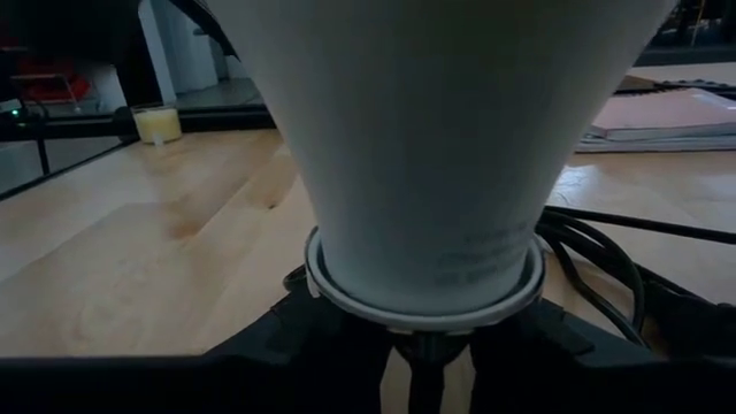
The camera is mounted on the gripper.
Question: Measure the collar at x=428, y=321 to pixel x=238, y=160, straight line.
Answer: The vector from the collar at x=428, y=321 to pixel x=238, y=160 has a length of 371 mm.

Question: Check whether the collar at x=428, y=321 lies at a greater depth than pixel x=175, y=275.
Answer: No

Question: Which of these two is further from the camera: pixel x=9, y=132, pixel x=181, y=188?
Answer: For pixel x=9, y=132 versus pixel x=181, y=188, the deeper object is pixel x=9, y=132.

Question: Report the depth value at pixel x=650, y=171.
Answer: Pixel x=650, y=171 is at a depth of 287 mm.

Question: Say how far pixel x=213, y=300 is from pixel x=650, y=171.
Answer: Pixel x=213, y=300 and pixel x=650, y=171 sit about 322 mm from each other.

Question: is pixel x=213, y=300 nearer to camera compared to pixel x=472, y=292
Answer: No

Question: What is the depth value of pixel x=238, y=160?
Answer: Pixel x=238, y=160 is at a depth of 399 mm.

